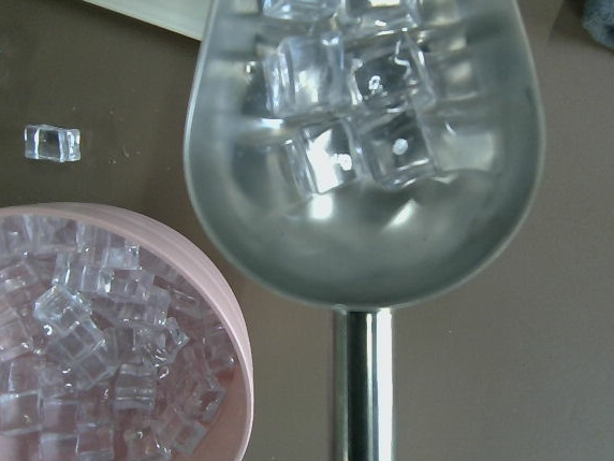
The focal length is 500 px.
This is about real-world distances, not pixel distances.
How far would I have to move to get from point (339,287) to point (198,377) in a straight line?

18.3 cm

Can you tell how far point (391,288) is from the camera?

18.5 cm

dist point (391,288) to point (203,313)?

15.9 cm

